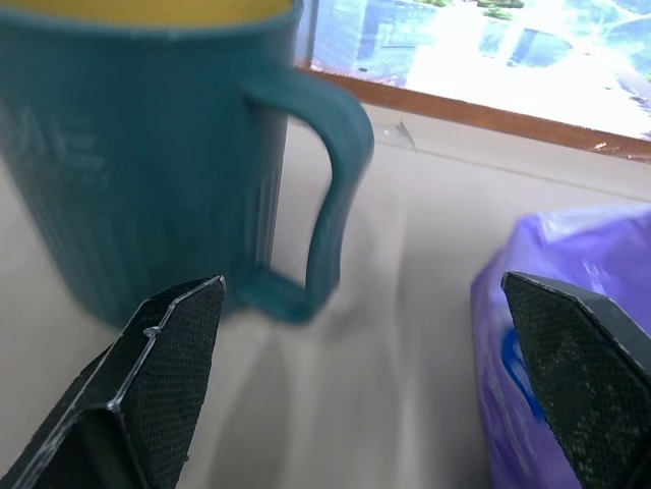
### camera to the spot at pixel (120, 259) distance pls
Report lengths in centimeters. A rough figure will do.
approx. 11cm

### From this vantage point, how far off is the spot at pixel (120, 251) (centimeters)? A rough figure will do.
approx. 10cm

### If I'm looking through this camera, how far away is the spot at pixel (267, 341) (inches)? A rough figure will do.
approx. 6in

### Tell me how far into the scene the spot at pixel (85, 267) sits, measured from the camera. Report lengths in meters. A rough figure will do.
approx. 0.11m

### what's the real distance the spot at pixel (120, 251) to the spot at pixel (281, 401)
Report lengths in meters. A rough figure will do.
approx. 0.07m

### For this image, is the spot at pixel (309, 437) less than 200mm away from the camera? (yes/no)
yes

